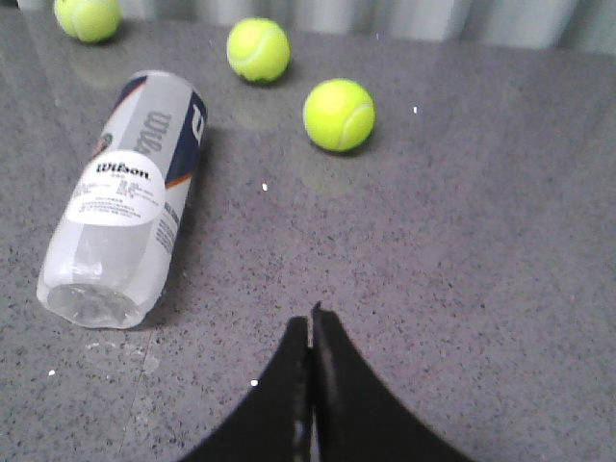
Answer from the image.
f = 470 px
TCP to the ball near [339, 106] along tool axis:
33.0cm
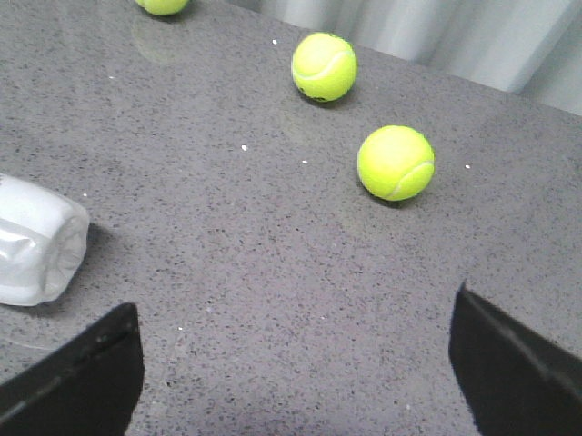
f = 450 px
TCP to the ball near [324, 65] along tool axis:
36.4cm
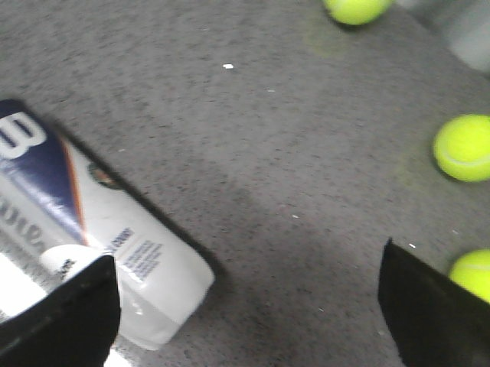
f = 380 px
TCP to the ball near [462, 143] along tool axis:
25.4cm
